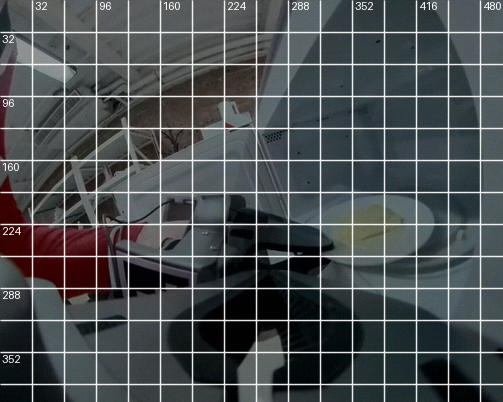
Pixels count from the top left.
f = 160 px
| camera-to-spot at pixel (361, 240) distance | 14.3 cm |
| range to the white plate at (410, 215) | 12.6 cm |
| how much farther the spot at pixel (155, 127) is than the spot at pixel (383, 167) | 160.2 cm |
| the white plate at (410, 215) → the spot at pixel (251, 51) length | 240.2 cm |
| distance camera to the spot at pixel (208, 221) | 12.5 cm |
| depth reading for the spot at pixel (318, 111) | 22.2 cm |
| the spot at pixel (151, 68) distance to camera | 158.0 cm |
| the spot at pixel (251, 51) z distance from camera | 154.4 cm |
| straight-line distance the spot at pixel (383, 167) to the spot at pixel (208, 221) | 37.1 cm |
